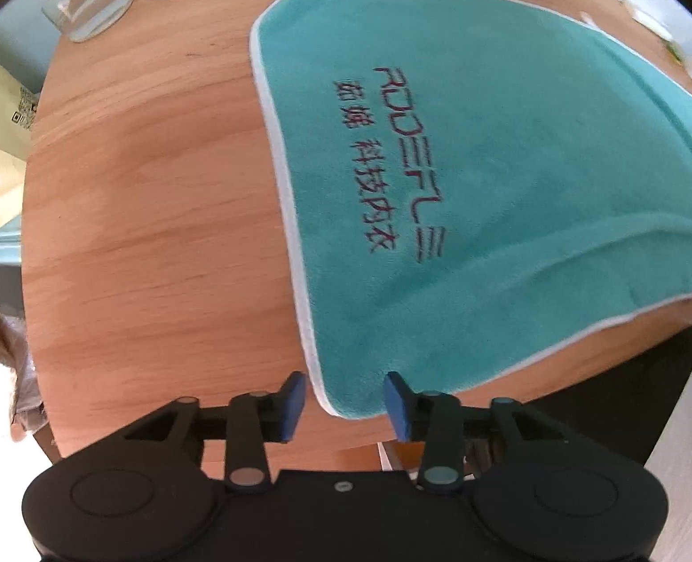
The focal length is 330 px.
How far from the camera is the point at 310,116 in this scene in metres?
0.17

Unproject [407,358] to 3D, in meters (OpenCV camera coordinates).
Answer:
(0.031, 0.039, 0.165)

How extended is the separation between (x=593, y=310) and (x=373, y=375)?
0.506 ft

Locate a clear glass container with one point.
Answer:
(88, 12)

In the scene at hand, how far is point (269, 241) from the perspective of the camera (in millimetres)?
171

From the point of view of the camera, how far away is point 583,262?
177 millimetres

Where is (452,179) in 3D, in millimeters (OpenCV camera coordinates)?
(59, -57, 173)

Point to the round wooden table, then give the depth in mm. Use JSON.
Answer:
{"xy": [159, 225], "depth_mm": 166}

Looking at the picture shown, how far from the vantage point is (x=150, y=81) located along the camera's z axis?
0.17 meters

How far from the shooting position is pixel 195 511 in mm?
43

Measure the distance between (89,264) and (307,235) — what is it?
0.14 metres

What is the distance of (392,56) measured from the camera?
0.17 m

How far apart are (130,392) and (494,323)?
0.708 feet

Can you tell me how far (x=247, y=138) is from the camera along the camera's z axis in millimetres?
172

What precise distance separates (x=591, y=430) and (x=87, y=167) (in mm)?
406

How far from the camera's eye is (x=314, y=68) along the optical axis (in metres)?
0.17

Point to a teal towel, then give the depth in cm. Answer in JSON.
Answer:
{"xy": [456, 181], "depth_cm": 17.3}
